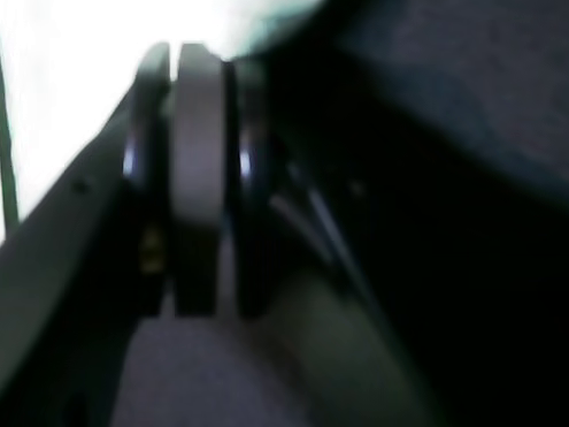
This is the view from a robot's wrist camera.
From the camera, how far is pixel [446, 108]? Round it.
Pixel [446, 108] sits about 10 centimeters away.
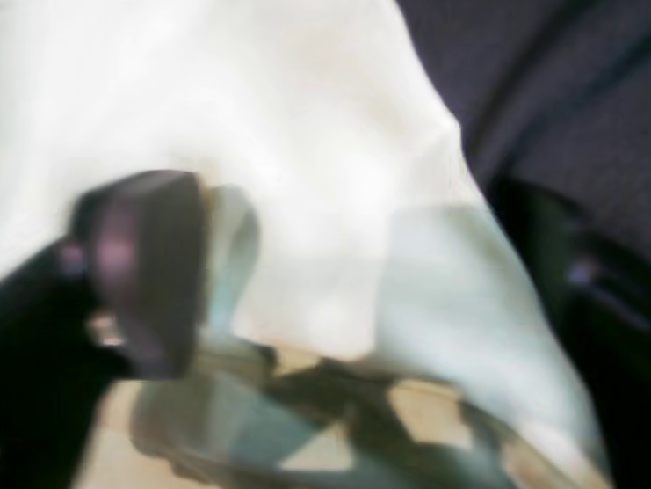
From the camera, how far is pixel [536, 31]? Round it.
Pixel [536, 31] sits about 10 centimeters away.
